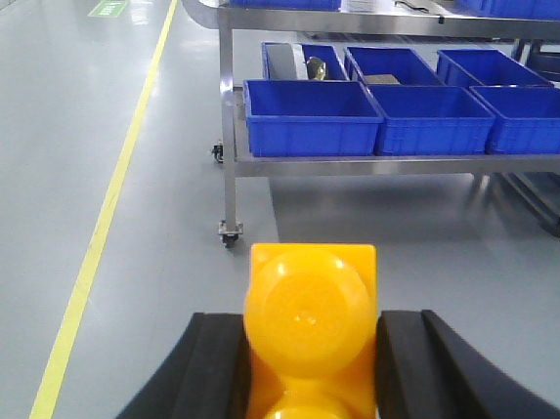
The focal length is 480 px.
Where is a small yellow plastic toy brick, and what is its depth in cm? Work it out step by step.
Location: (309, 319)
Edge pixels: (253, 356), (374, 357)
Apparent size = sqrt((374 - 253)^2 + (357 - 356)^2) = 121 px
Actual size ≈ 2.6 cm
Depth = focal length * actual size / apparent size = 480 * 2.6 / 121 = 10.3 cm
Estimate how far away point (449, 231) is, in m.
2.031
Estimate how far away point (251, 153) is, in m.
1.647
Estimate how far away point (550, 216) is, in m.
2.161
